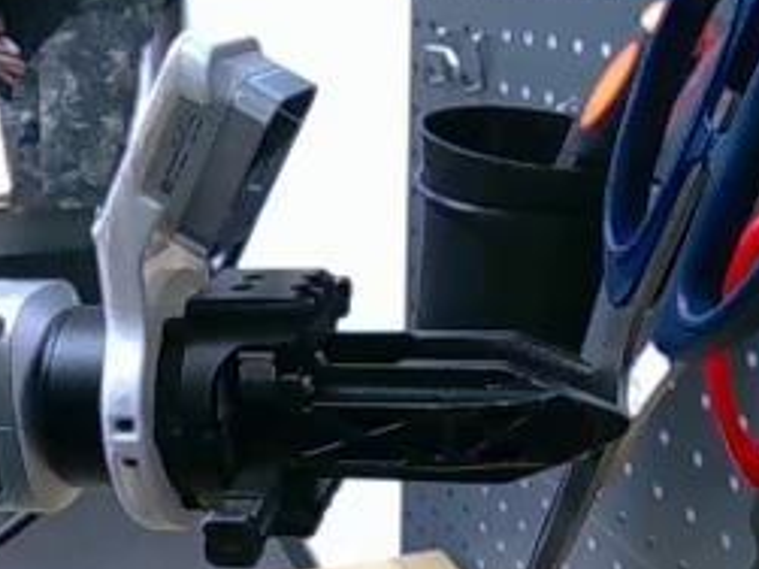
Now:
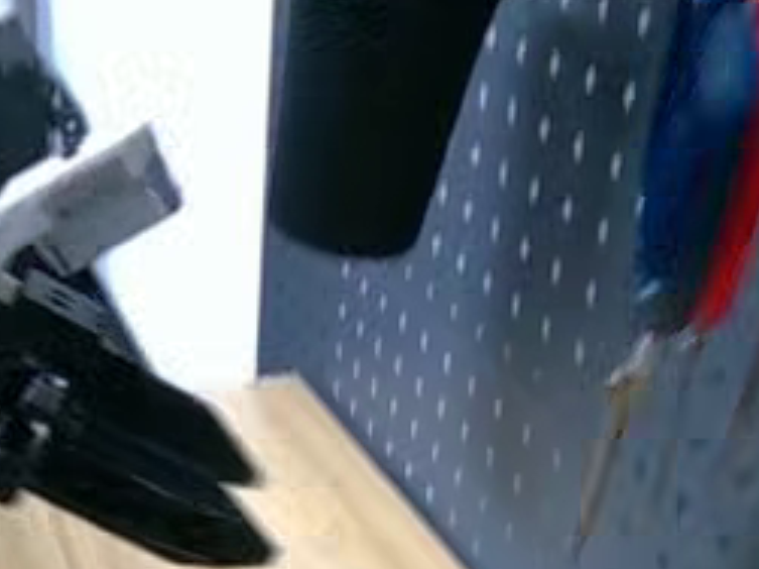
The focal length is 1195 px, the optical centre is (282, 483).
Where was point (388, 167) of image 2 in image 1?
hidden
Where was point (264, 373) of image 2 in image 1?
[408, 550]
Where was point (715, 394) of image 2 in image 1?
out of view
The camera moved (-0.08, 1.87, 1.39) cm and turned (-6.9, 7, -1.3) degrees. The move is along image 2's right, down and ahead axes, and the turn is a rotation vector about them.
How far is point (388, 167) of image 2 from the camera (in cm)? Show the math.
In image 1: hidden, so can't triangulate
Depth ≈ 41.5 cm
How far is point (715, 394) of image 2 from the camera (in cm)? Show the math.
In image 1: out of view, so can't triangulate
Depth ≈ 37.5 cm
